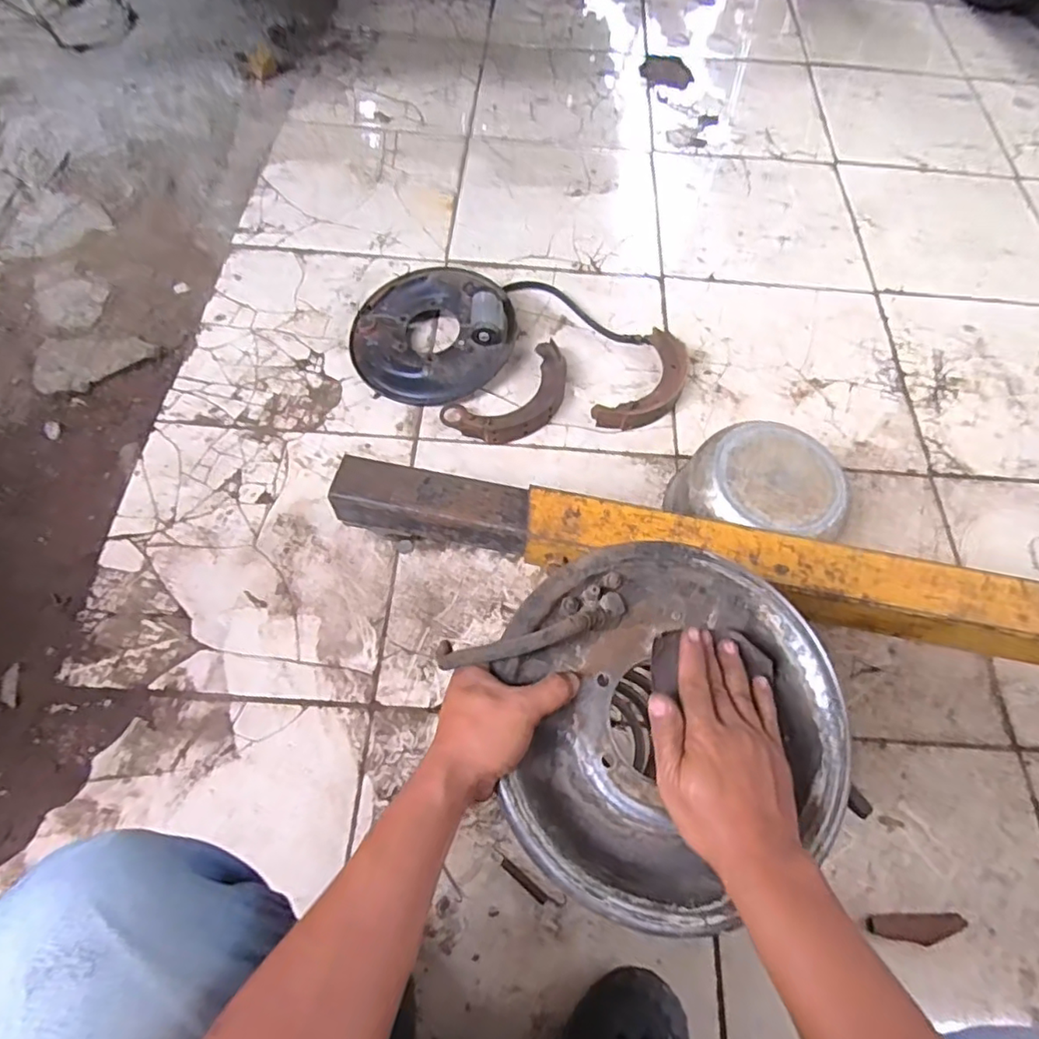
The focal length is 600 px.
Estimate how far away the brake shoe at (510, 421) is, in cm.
96.9
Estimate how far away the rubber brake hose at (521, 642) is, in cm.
44.2
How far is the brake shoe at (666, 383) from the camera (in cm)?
97.8
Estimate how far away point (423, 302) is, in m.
0.96
